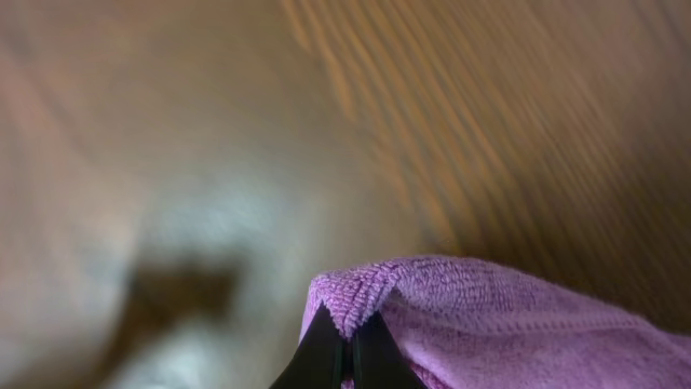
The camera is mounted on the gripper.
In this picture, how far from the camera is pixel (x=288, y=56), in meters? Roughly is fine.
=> I'd estimate 0.25 meters.
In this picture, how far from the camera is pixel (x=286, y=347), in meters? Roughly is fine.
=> Maybe 0.24 meters.
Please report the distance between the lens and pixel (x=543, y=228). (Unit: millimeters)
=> It's roughly 222 millimeters from the lens.
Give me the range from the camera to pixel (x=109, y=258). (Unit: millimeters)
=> About 260 millimeters from the camera.
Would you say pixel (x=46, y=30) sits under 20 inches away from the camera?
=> Yes
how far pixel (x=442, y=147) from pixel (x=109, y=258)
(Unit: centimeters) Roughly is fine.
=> Looks like 25 centimeters.
